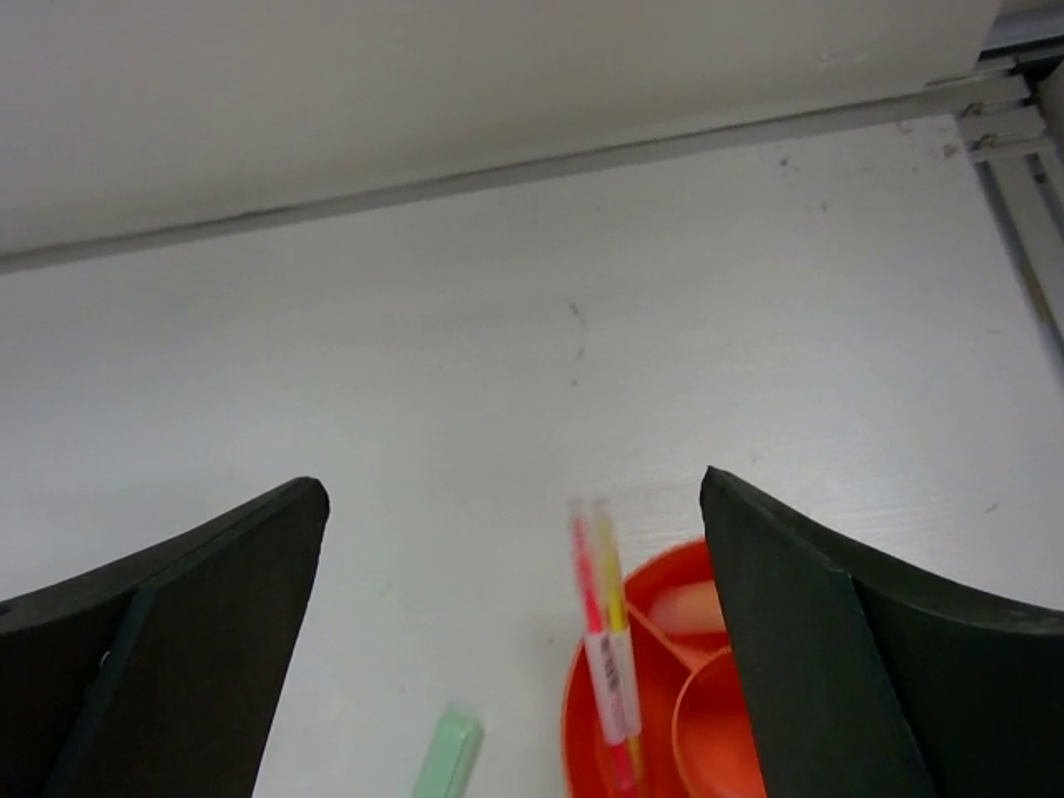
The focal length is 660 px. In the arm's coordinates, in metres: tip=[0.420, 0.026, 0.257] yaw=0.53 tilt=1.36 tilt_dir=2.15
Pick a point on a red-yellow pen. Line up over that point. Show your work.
Red-yellow pen: pixel (602, 640)
Going straight down, the gripper lands at: (588, 592)
Error right in the picture ≈ 0.003 m
Error up in the picture ≈ -0.016 m
Picture right, in the arm's axes = (cos(yaw), sin(yaw)) = (cos(0.53), sin(0.53)) = (0.863, 0.506)
Picture up, in the arm's axes = (-sin(yaw), cos(yaw)) = (-0.506, 0.863)
Move = error right × picture right + error up × picture up = 0.003 × (0.863, 0.506) + (-0.016) × (-0.506, 0.863) = (0.011, -0.012) m
Goal = tip + move = (0.420, 0.026) + (0.011, -0.012) = (0.431, 0.014) m
Distance to move = √(0.011² + (-0.012)²) = 0.016 m
Already lined up (within 0.02 m)? 0.016 < 0.02, so yes
